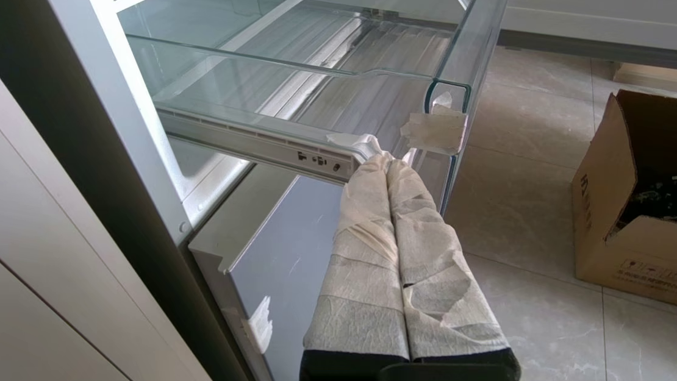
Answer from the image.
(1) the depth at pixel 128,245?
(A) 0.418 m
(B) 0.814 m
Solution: A
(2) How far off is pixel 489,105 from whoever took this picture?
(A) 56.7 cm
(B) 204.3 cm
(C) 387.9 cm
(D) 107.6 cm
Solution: B
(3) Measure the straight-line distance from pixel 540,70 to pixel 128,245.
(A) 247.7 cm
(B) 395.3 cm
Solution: A
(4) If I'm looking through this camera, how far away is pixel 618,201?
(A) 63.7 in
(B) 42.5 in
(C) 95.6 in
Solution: B
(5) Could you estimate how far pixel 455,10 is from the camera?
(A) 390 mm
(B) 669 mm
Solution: B
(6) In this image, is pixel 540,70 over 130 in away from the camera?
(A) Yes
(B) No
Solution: B
